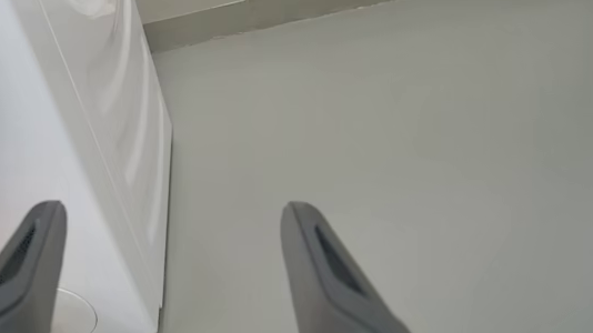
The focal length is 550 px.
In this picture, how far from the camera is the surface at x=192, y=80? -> 114.6 centimetres
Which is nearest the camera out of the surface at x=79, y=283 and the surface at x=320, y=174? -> the surface at x=79, y=283
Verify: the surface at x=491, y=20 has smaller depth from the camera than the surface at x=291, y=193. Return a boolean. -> false
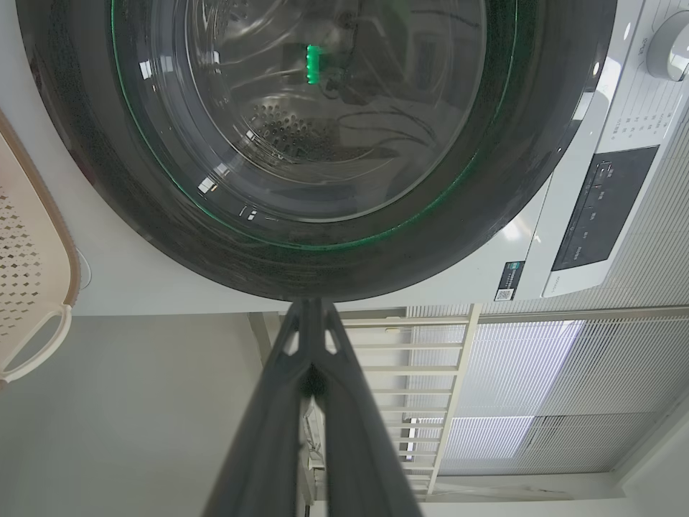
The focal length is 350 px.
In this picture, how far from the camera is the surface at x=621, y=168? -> 41.3 centimetres
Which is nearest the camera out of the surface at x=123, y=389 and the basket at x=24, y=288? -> the basket at x=24, y=288
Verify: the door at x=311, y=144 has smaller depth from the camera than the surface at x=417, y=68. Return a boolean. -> false
